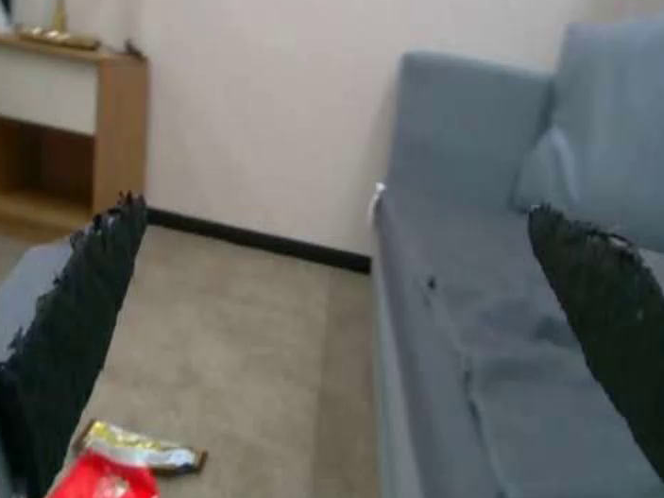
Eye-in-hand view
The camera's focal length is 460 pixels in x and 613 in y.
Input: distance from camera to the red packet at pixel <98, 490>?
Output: 65.6 centimetres
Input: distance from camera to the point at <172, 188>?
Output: 158.4 centimetres
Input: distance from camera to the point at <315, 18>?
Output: 146.1 centimetres
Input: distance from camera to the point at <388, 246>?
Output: 87.8 centimetres
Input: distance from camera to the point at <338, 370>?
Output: 111.2 centimetres
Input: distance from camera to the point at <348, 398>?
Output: 103.9 centimetres
